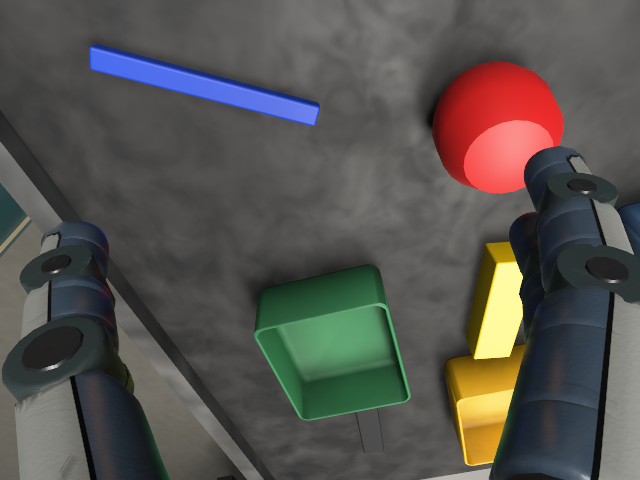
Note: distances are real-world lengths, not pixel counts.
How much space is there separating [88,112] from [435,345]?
0.365 m

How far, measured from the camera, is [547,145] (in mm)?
236

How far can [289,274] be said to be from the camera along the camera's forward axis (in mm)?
373

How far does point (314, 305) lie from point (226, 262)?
8.3 cm

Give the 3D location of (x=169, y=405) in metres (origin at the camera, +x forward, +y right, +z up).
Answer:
(2.084, -0.728, -0.801)

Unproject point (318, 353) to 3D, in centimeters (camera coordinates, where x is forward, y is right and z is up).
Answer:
(43.2, -0.2, -11.4)

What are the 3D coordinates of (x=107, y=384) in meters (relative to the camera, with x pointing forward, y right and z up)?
(0.072, -0.035, -0.024)

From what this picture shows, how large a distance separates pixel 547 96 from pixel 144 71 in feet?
0.762

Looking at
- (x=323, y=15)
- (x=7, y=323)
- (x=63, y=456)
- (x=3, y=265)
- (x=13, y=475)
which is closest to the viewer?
(x=63, y=456)

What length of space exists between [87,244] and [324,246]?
0.256 metres

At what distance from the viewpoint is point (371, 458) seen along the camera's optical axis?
1.880 feet

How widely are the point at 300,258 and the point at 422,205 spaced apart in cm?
10.9

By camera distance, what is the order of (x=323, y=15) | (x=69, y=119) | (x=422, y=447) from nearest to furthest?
(x=323, y=15)
(x=69, y=119)
(x=422, y=447)

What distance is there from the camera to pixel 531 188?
0.105 m

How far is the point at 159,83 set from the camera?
0.263m

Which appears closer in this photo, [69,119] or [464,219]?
[69,119]

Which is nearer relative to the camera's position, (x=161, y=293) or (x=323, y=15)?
(x=323, y=15)

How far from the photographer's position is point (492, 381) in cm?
41.5

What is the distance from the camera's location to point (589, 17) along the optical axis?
0.260m

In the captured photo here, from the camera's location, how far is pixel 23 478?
0.061 m

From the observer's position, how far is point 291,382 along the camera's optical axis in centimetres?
41.1

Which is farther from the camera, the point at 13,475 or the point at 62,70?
the point at 13,475

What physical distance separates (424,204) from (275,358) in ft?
0.604
